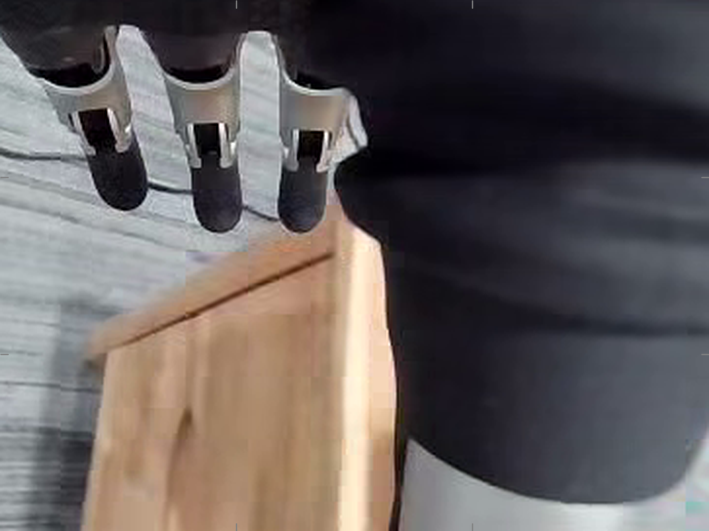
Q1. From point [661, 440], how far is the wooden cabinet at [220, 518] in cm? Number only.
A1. 27.1

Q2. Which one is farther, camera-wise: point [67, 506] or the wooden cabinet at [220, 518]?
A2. point [67, 506]

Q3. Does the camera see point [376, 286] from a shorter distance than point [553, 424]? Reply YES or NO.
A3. NO

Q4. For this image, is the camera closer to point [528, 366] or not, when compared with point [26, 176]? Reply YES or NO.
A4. YES

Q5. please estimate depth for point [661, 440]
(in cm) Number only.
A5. 6.4

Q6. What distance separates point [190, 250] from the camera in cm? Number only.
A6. 64.5

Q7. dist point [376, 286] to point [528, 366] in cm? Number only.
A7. 18.1

